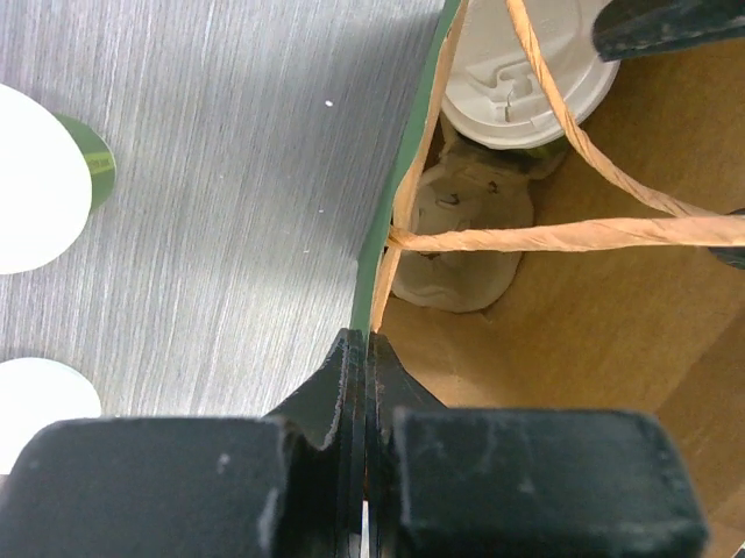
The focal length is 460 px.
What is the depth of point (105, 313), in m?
0.348
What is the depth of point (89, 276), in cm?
33.7
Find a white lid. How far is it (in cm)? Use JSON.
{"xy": [44, 174], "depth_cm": 21.2}
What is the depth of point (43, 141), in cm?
21.0
